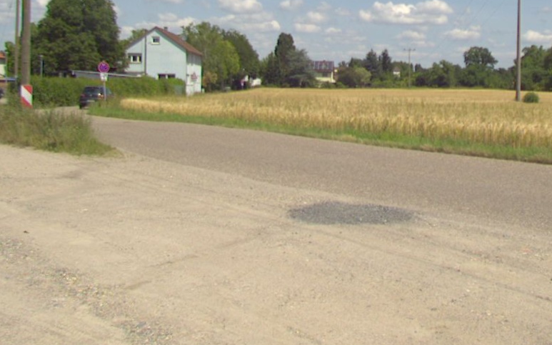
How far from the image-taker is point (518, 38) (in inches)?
2264

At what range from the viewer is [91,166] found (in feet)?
42.4

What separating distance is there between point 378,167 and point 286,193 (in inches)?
107

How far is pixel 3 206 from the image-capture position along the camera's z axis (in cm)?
891

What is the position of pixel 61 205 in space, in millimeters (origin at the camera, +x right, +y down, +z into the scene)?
(-2540, 358, 9014)

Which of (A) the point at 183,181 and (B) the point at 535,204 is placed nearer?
(B) the point at 535,204

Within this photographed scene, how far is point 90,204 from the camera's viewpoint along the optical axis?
9138mm

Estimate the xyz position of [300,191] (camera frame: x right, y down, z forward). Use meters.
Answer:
(0.35, 0.24, 9.56)

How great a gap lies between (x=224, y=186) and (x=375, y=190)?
224cm

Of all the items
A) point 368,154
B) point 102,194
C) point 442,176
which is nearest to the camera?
point 102,194

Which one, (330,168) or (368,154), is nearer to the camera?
(330,168)

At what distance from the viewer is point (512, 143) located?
569 inches

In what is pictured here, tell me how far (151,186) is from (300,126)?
11.3 m

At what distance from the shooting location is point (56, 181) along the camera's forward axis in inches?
442

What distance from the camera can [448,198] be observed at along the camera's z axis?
863 centimetres

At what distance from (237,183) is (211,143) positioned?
19.8ft

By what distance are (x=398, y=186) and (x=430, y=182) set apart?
59 cm

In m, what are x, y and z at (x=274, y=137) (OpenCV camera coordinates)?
(-0.01, -0.86, 17.98)

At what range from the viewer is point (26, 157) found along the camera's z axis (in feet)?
47.2

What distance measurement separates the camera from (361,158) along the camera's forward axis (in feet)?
42.5

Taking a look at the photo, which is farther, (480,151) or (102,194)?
(480,151)

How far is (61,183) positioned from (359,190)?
440 centimetres

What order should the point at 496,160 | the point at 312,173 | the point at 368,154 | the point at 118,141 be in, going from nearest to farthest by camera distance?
the point at 312,173, the point at 496,160, the point at 368,154, the point at 118,141
